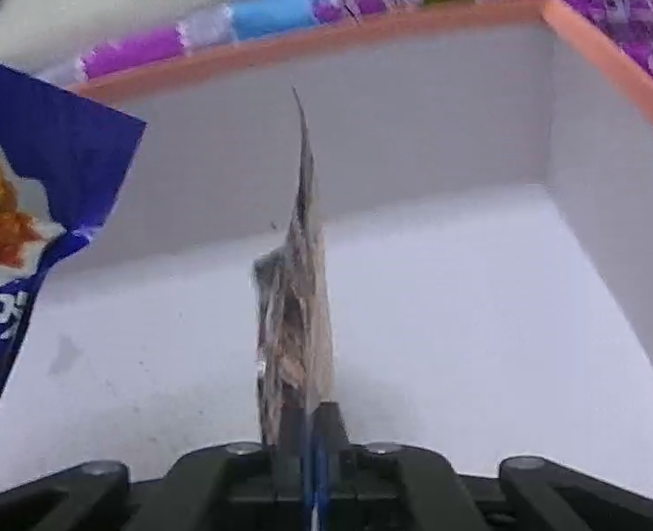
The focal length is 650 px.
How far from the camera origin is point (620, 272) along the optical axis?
299mm

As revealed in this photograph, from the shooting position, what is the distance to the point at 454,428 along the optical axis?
277 mm

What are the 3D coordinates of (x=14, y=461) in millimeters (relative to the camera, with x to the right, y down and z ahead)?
(-153, 98, 288)

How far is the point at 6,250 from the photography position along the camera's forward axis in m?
0.18

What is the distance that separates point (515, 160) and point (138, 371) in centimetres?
23.6

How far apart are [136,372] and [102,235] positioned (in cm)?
8.6

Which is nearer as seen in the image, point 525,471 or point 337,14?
point 525,471

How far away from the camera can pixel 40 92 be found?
187 mm

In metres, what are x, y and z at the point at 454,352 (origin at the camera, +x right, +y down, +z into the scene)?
(0.060, 0.041, 0.305)

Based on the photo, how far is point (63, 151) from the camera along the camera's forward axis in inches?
7.60

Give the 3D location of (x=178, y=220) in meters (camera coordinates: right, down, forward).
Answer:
(-0.082, -0.025, 0.358)

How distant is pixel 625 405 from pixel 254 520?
23.3cm

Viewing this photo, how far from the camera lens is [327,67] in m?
0.31

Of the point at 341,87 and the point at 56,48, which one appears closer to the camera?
the point at 341,87

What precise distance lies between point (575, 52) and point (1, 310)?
26.3 centimetres

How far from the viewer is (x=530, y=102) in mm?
336

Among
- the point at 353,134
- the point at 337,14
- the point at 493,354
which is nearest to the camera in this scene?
the point at 493,354

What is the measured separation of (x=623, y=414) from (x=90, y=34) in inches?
18.45

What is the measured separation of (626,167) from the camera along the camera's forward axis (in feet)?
0.88

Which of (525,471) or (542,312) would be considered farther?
(542,312)

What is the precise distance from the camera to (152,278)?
1.190 ft

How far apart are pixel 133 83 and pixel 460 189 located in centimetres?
19.1

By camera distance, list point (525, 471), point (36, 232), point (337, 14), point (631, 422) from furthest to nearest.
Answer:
point (337, 14), point (631, 422), point (36, 232), point (525, 471)
